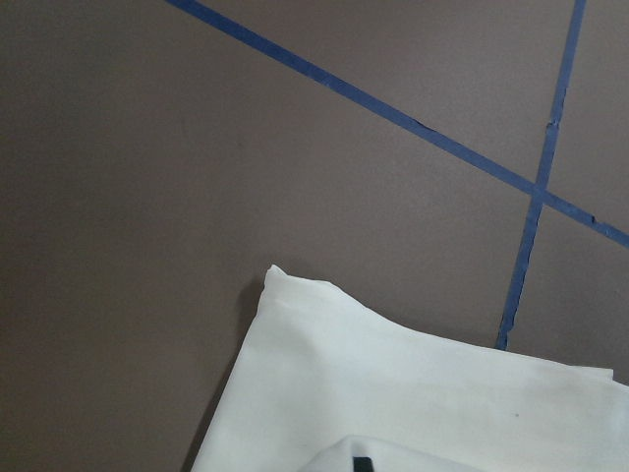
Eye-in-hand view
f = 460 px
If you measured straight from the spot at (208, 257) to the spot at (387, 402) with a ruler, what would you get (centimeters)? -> 12.7 cm
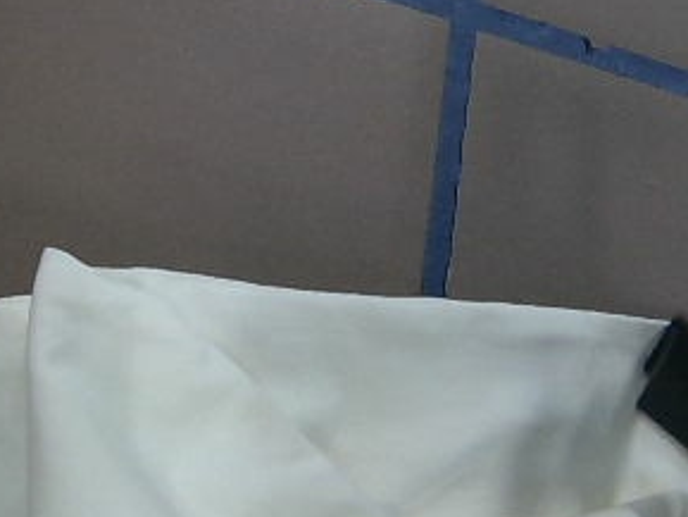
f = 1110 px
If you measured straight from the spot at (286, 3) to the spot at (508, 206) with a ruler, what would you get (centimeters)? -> 9.7 cm
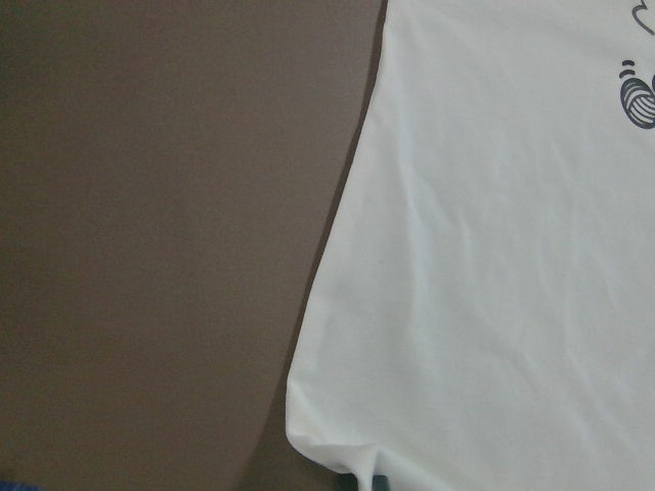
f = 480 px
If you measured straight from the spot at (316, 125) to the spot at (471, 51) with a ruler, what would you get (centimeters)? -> 9.4 cm
